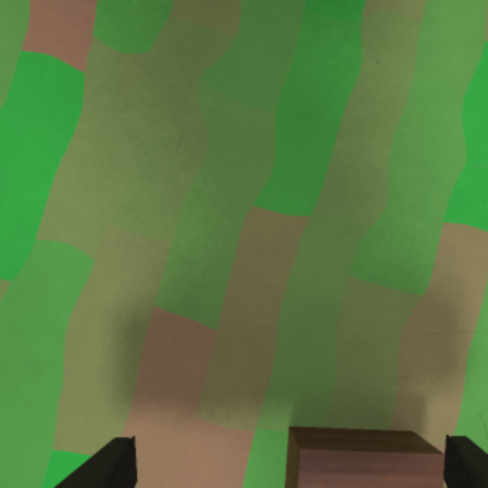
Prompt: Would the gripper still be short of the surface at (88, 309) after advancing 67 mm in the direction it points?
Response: no

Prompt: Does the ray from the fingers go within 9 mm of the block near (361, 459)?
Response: no

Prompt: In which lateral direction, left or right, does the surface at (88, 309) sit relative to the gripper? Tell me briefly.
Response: Confirmed: left.

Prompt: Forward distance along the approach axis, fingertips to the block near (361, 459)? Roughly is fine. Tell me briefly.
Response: 15 mm more.

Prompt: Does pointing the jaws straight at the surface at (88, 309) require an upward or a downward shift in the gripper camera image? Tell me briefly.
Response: That's a move up.

